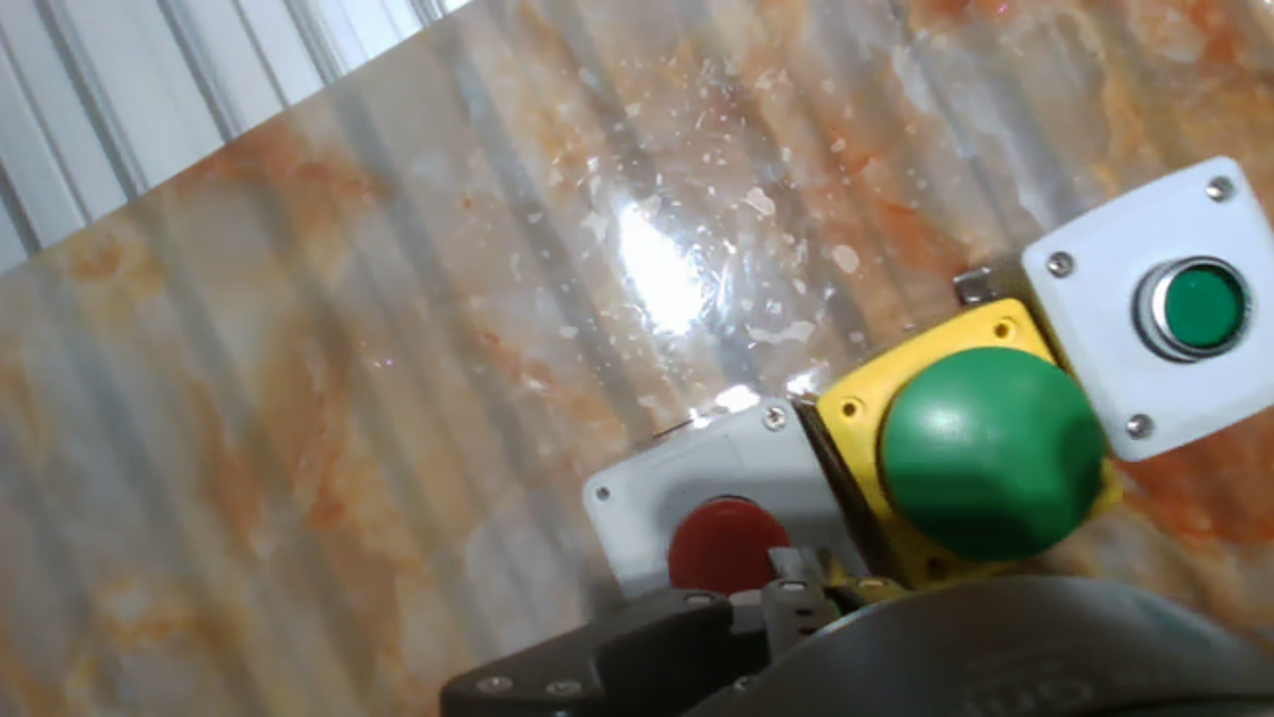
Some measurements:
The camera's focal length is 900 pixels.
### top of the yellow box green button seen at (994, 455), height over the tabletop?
Its top is 3.4 inches up.

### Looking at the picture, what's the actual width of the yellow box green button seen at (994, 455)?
It's about 2.4 inches across.

